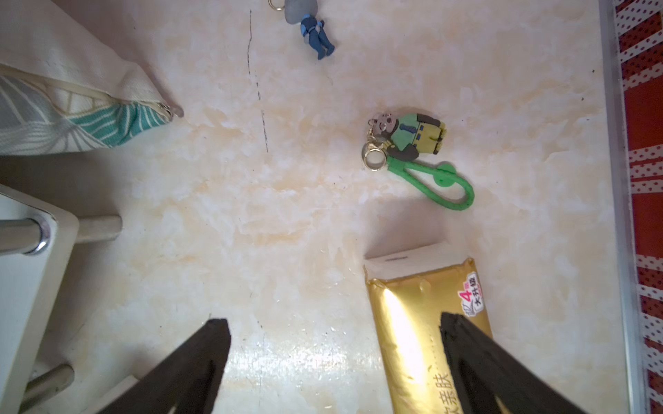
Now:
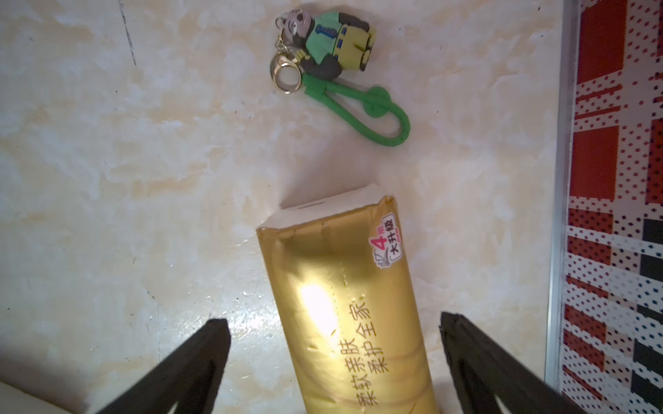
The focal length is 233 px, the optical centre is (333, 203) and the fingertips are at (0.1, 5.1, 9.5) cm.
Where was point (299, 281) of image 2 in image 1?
[402, 322]
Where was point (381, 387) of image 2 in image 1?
out of view
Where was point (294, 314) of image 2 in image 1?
[396, 348]
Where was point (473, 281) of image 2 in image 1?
[541, 335]
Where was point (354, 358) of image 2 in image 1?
[447, 391]
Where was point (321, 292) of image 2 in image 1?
[420, 332]
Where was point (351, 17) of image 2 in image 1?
[425, 116]
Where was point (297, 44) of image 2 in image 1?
[383, 136]
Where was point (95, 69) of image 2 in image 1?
[241, 156]
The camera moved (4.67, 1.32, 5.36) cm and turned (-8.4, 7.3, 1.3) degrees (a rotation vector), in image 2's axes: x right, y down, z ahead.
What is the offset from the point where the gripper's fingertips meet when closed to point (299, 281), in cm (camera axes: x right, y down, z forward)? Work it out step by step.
Match in image 1: (402, 322)
Lens distortion: small
Without the rotation = (402, 322) rotated by (8.4, -7.3, -1.3) degrees = (370, 278)
Parallax in x = 370 - 299 = 71 px
Pixels from centre = 370 - 333 = 37 px
Depth = (focal length * move right - pixels from centre * move ahead) / parallax = (233 * 4.67 - 37 * 5.36) / 71 = (1088.11 - 198.32) / 71 = 889.79 / 71 = 12.5 cm
Right of the camera: about -1.8 cm
Down from the camera: about 4.0 cm
From the fingertips = (right, down, depth) - fingertips = (-1.8, 4.0, 12.5) - (0.1, 5.1, 9.5) = (-1.9, -1.1, 3.0) cm
Between the fingers? no
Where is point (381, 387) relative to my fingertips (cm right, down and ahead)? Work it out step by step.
Match in image 1: out of view, so can't triangulate
Depth: about 13.3 cm
Right of the camera: about 2.7 cm
Down from the camera: about 9.9 cm
From the fingertips = (right, down, depth) - fingertips = (2.7, 9.9, 13.3) - (0.1, 5.1, 9.5) = (2.6, 4.8, 3.8) cm
Between the fingers? no
